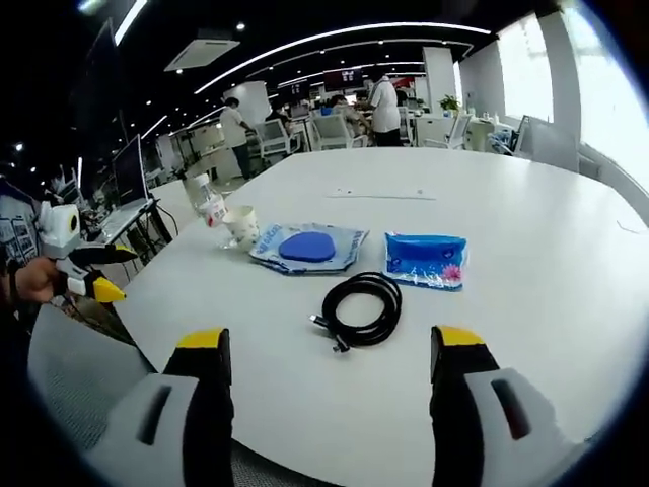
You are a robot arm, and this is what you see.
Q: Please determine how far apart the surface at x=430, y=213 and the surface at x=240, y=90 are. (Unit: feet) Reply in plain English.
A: Around 18.9 ft.
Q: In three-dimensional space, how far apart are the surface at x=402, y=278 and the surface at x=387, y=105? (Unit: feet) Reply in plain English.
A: About 8.0 ft.
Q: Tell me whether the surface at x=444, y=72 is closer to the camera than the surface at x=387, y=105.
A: No.
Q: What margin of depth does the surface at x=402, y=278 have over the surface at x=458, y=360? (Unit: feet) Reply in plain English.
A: The gap is 0.8 ft.
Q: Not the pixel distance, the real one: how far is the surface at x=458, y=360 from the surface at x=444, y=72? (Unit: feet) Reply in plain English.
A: About 19.5 ft apart.
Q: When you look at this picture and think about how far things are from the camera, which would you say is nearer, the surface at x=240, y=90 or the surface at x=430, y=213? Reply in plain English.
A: I'd say the surface at x=430, y=213.
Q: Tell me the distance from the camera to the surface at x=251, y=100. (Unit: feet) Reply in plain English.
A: Roughly 14.5 ft from the viewpoint.
